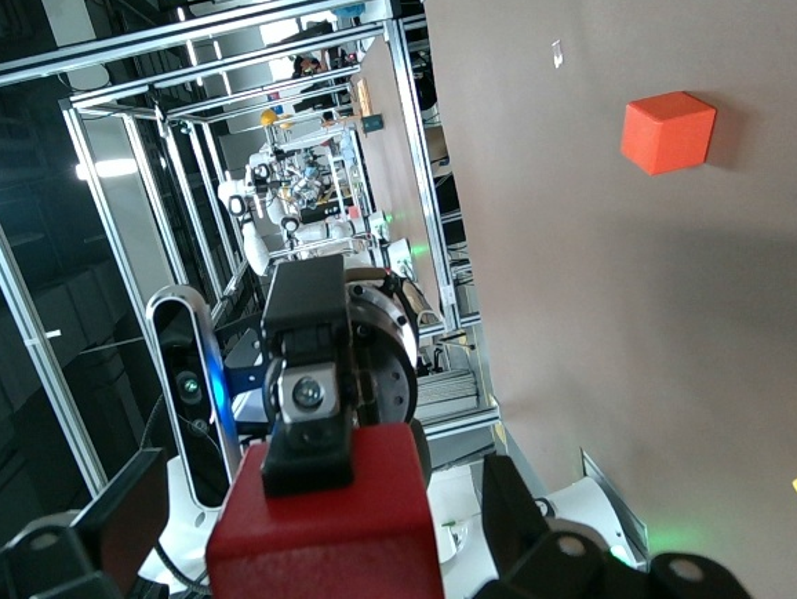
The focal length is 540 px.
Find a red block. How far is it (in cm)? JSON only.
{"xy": [666, 137], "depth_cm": 43.6}
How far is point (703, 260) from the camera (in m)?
0.49
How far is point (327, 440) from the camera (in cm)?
14.5
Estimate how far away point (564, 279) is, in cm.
83.8
